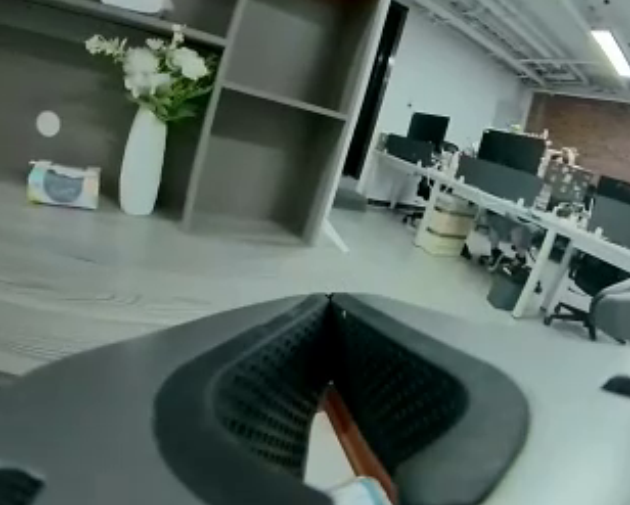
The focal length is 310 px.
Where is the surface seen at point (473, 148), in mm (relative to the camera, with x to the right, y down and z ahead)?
(1534, -927, 2648)

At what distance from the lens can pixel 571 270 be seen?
2219 mm

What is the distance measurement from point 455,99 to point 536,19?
156.9 cm

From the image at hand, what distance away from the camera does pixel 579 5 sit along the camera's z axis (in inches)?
69.42

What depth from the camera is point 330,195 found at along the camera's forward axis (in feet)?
2.000

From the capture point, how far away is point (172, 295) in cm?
38.4

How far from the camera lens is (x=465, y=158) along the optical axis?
251.0cm

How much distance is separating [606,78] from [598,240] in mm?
3912

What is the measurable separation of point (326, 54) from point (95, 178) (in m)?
0.513

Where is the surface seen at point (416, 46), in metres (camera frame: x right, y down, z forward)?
(1.310, -2.545, 3.195)

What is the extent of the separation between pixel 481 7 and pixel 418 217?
108.16 inches

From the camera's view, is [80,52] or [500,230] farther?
[500,230]

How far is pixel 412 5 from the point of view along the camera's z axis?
9.441 feet

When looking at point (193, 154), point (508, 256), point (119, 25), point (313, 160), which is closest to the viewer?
point (119, 25)

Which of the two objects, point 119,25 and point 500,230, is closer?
point 119,25

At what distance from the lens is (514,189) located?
6.889 ft

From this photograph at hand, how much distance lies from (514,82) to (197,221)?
5.559 meters

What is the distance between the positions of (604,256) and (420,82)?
9.967ft

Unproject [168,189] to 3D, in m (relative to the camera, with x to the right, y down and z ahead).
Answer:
(-0.289, -0.112, 0.577)

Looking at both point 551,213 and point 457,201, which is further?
point 457,201

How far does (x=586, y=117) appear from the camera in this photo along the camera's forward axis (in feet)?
11.996

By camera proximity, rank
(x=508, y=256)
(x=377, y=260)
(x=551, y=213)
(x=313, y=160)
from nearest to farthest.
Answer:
(x=313, y=160) → (x=551, y=213) → (x=377, y=260) → (x=508, y=256)

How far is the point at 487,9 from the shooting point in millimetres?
2490
